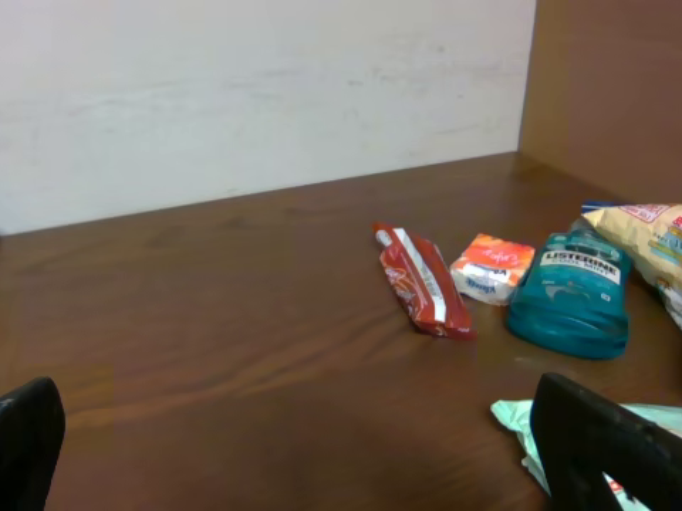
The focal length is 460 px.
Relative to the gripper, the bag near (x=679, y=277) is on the right.
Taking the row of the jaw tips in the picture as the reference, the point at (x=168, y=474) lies below it.
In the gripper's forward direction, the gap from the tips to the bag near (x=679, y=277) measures 24.6 cm.
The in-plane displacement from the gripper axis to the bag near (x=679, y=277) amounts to 30.1 cm to the right and 9.3 cm down.
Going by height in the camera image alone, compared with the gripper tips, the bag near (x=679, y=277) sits higher.
